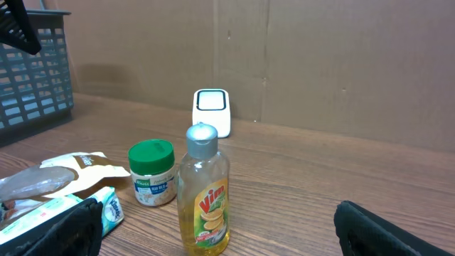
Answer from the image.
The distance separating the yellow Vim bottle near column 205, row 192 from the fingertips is fourteen centimetres.
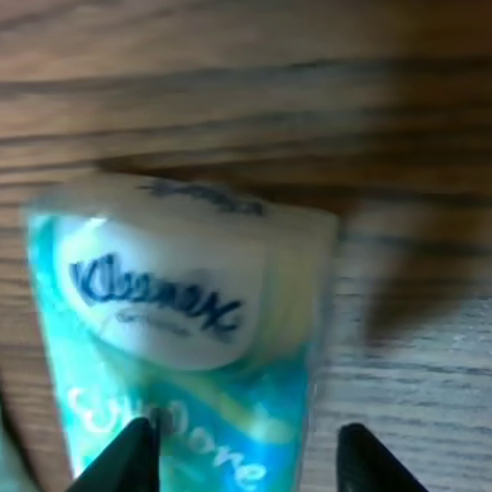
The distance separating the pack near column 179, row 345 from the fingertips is three centimetres.
